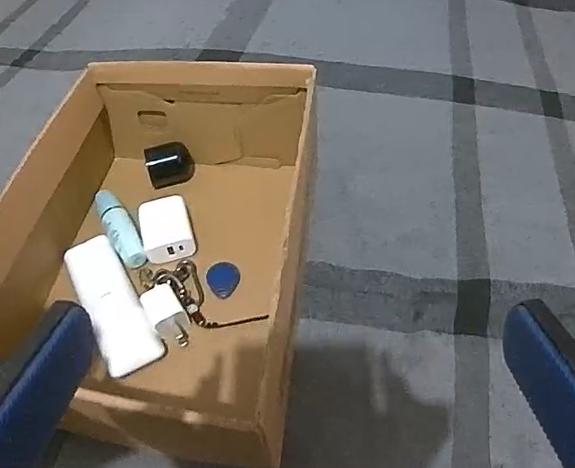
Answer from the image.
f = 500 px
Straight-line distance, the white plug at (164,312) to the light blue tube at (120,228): 9.7 cm.
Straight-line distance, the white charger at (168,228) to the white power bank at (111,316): 8.9 cm.
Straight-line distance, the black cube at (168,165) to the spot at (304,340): 20.2 cm.
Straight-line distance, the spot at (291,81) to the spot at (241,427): 28.2 cm.
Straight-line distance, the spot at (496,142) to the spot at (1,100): 61.6 cm.
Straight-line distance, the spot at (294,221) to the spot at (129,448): 19.5 cm.
